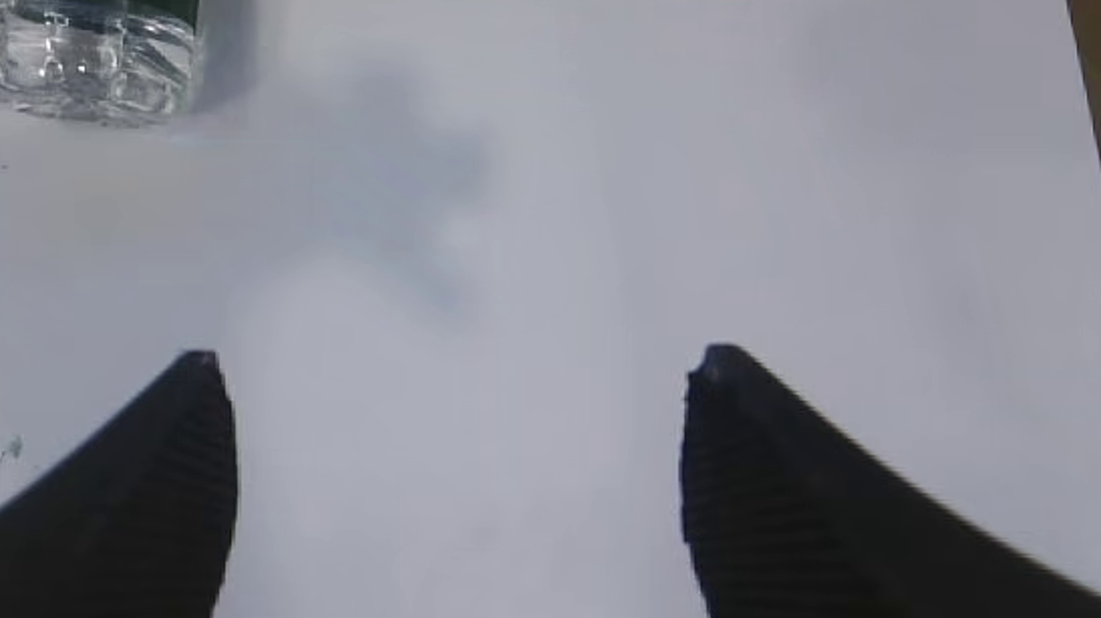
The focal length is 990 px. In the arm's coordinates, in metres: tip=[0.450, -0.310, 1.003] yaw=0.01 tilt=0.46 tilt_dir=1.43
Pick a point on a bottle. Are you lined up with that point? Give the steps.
Bottle: at (91, 37)
Spot straight below the gripper: (398, 265)
Error right in the image ≈ -0.090 m
Error up in the image ≈ 0.071 m
Image right, in the arm's axes = (cos(yaw), sin(yaw)) = (cos(0.01), sin(0.01)) = (1.000, 0.010)
Image up, in the arm's axes = (-sin(yaw), cos(yaw)) = (-0.010, 1.000)
Move = error right × image right + error up × image up = -0.090 × (1.000, 0.010) + 0.071 × (-0.010, 1.000) = (-0.091, 0.070) m
Goal = tip + move = (0.450, -0.310) + (-0.091, 0.070) = (0.359, -0.240) m
Length of the move = √((-0.091)² + 0.070²) = 0.115 m
Lined up (within 0.02 m)? 0.115 ≥ 0.02, so no
